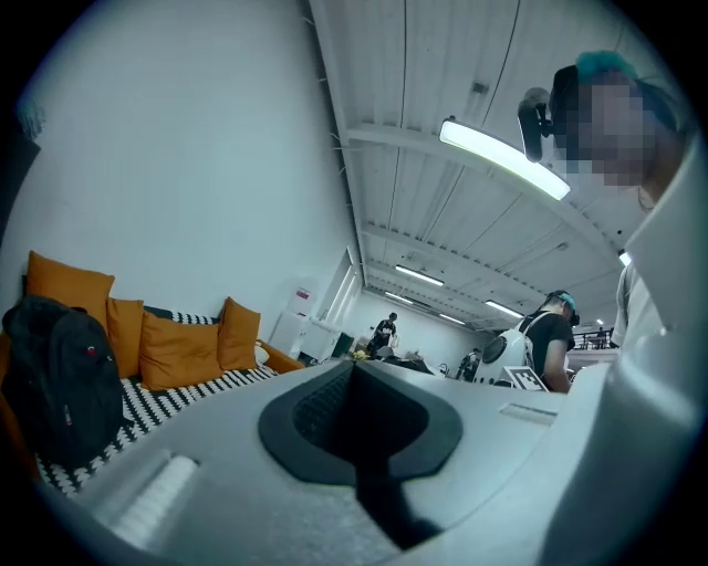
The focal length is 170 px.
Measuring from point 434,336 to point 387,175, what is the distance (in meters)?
5.969

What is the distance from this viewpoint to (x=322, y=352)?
9.611ft

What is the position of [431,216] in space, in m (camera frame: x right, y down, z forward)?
(1.293, -1.078, 2.544)

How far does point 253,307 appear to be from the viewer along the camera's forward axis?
5.098ft

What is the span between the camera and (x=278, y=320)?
6.739 ft

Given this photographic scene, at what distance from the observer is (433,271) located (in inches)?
172.73

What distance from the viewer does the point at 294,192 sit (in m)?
1.552

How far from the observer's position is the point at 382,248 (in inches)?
172.49

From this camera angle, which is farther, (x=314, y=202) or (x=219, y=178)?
(x=314, y=202)

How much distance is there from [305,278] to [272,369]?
1.247 m

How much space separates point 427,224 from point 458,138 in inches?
73.67

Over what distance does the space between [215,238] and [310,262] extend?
1517mm

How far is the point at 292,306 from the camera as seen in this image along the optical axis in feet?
6.986

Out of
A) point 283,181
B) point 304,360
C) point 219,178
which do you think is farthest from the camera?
point 304,360

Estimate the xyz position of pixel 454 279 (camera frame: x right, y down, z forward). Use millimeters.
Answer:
(2744, -37, 4211)

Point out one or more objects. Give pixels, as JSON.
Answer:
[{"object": "dark bag", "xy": [62, 376]}]

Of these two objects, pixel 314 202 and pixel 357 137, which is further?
pixel 314 202

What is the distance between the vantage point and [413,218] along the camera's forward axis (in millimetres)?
2813
